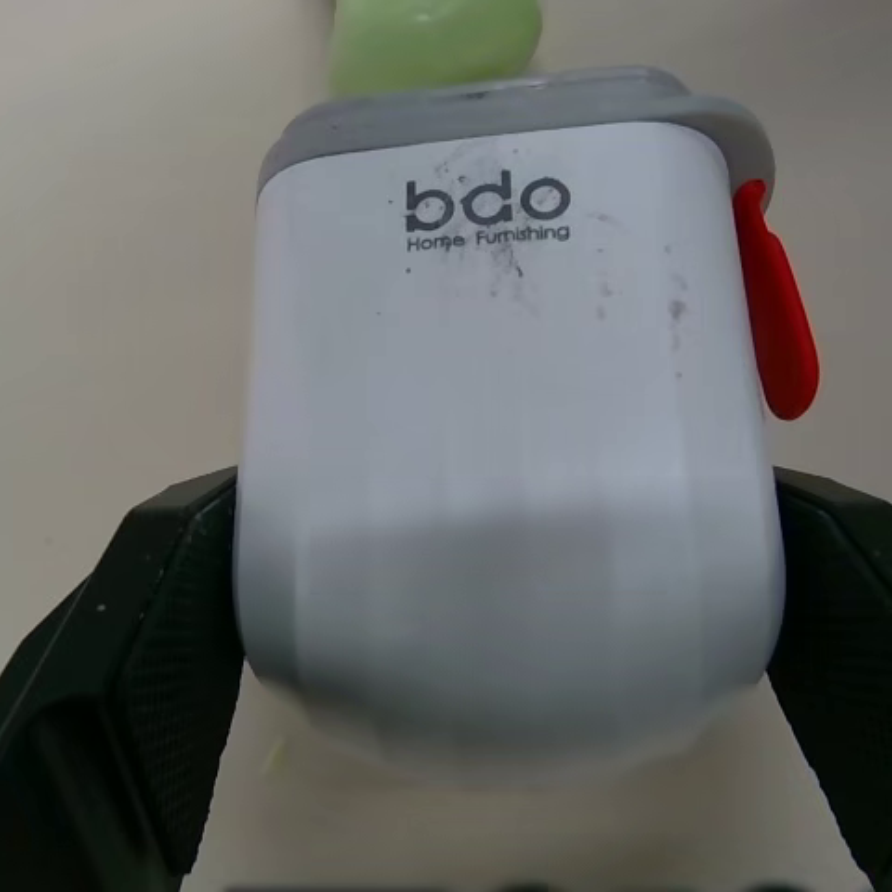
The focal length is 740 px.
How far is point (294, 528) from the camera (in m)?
0.077
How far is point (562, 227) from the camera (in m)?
0.084
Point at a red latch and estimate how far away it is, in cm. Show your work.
Location: (775, 316)
Edges: (754, 181), (797, 417)
Apparent size = sqrt((797 - 754)**2 + (417 - 181)**2) = 240 px
Real size ~ 3.4 cm
Distance = focal length * real size / apparent size = 740 * 3.4 / 240 = 10.5 cm
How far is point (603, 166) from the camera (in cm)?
8.6
